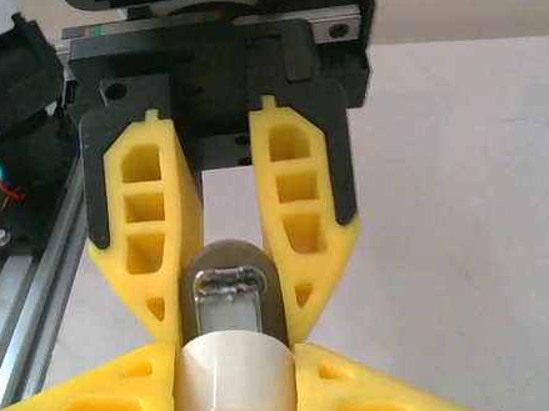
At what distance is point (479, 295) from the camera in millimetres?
364

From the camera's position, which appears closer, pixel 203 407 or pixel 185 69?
pixel 203 407

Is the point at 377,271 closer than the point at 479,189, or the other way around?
the point at 377,271

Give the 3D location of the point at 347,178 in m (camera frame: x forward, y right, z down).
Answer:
(0.128, 0.018, -0.007)

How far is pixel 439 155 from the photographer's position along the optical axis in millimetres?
482

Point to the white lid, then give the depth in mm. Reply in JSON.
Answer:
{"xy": [233, 396], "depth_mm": 75}

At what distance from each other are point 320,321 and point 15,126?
28.2cm

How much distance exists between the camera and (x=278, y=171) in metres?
0.13

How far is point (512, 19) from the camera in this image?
2.386ft

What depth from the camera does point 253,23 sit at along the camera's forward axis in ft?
0.45

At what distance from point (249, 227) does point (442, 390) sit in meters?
0.19

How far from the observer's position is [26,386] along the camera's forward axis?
1.020 feet

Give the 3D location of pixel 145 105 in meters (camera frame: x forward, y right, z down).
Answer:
(0.132, -0.035, -0.027)

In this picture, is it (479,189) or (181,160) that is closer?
(181,160)

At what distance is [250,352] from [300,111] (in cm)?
7.0

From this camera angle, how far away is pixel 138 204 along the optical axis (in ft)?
0.42

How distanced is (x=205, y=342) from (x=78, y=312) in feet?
1.00

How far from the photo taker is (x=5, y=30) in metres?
0.35
